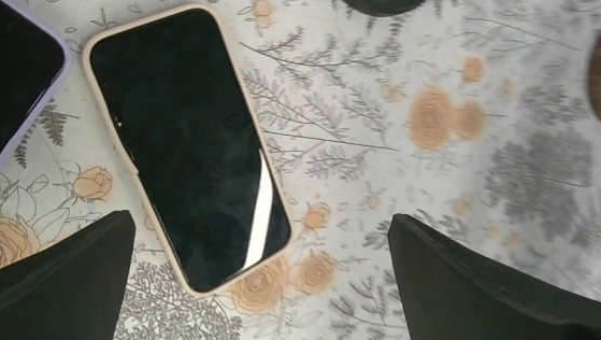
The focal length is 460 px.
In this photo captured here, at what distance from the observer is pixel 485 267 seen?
10.3 cm

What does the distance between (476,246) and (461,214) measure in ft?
0.117

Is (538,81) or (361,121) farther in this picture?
(538,81)

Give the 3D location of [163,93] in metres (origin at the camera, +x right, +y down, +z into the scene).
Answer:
(-0.070, -0.039, 0.231)

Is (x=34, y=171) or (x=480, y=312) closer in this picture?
(x=480, y=312)

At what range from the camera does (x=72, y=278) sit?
0.100 meters

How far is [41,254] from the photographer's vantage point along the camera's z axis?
0.338ft

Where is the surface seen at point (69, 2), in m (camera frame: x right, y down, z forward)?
(-0.112, -0.081, 0.214)

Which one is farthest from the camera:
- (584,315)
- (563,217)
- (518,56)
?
(563,217)

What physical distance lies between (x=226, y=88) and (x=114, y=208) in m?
0.087

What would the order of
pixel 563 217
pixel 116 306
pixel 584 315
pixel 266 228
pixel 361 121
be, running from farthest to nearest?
pixel 563 217 → pixel 361 121 → pixel 266 228 → pixel 116 306 → pixel 584 315

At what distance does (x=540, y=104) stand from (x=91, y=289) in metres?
0.405

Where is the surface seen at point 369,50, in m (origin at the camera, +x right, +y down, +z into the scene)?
(0.045, -0.080, 0.310)

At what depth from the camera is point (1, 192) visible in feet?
0.685

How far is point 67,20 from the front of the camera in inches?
8.45

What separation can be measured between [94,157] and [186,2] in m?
0.096

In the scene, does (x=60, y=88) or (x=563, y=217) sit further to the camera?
(x=563, y=217)

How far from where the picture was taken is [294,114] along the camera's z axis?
286 millimetres

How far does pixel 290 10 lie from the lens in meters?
0.277

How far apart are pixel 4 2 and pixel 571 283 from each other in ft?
1.706

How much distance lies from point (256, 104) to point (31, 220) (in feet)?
0.441

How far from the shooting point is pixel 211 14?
239mm

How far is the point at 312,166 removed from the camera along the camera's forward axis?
0.298m
